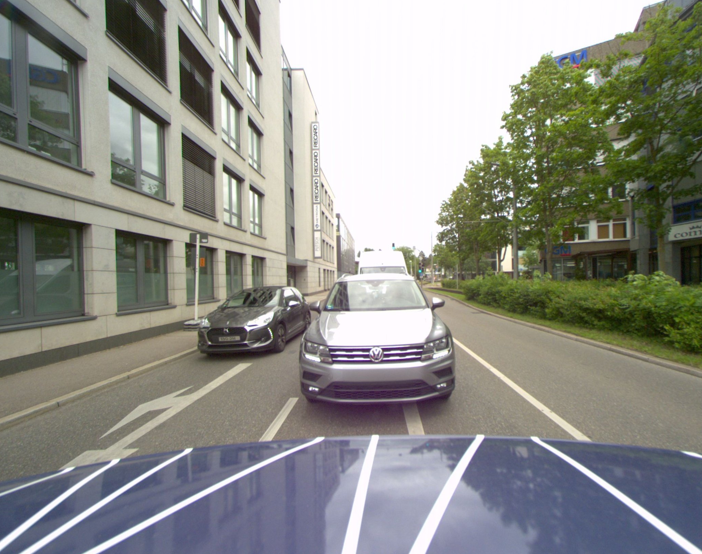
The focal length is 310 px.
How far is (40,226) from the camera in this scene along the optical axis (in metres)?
6.37

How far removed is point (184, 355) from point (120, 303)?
2.33 metres

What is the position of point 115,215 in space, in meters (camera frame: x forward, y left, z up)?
(7.83, 5.48, 1.45)

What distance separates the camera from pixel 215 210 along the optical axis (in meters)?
12.5

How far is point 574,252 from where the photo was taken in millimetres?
26170

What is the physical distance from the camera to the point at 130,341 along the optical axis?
8.15 metres

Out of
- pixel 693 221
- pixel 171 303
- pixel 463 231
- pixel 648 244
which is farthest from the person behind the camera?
pixel 463 231

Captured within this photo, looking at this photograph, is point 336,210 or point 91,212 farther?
point 336,210

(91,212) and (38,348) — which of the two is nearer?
(38,348)

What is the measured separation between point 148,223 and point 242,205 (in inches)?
264

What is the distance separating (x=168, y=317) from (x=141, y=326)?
108 cm

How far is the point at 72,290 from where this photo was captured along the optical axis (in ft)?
23.3

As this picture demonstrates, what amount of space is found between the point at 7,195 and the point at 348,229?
6507 cm

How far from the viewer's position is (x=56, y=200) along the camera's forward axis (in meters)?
6.45

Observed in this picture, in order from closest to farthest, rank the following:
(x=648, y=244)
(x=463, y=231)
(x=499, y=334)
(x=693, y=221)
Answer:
(x=499, y=334) < (x=693, y=221) < (x=648, y=244) < (x=463, y=231)

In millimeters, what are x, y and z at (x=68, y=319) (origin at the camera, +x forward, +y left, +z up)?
(6860, 5723, -871)

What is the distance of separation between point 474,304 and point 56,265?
24328mm

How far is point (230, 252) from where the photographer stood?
1364cm

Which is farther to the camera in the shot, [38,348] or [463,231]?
[463,231]

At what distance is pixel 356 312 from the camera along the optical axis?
18.7 feet

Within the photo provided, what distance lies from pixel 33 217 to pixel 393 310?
261 inches

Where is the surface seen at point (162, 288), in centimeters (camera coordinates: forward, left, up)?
(972, 552, -35)

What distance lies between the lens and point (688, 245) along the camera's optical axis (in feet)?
53.4
